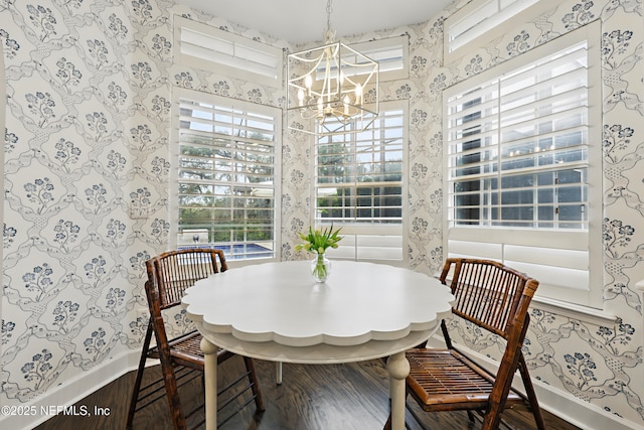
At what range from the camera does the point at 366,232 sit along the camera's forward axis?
299cm

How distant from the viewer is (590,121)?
5.60 feet

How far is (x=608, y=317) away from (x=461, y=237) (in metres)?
1.01

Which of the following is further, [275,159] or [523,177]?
[275,159]

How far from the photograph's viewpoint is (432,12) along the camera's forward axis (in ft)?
8.71

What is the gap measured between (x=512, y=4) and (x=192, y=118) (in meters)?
2.59

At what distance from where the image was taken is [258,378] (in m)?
2.25

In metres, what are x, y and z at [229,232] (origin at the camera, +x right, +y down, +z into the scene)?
(-0.87, 0.16, 2.86)

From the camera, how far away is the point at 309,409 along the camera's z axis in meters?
1.87

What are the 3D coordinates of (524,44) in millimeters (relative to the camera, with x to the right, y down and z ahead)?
(1357, -1138, 2031)

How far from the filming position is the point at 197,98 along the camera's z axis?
2.68m

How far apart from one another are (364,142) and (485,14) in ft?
4.39

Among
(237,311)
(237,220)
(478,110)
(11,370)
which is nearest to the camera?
(237,311)

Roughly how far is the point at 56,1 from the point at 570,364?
377cm

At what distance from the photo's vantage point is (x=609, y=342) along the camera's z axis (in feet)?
5.32

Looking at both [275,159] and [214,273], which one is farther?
[275,159]

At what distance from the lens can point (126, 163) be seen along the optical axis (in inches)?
92.4

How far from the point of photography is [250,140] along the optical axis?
294cm

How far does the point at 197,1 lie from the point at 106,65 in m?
1.00

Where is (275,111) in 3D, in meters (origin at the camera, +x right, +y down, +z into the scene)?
(-0.47, -1.05, 3.08)

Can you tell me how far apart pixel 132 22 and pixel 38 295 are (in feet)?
6.83

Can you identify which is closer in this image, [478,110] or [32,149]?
[32,149]

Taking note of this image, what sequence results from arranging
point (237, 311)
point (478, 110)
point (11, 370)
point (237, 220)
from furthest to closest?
point (237, 220), point (478, 110), point (11, 370), point (237, 311)
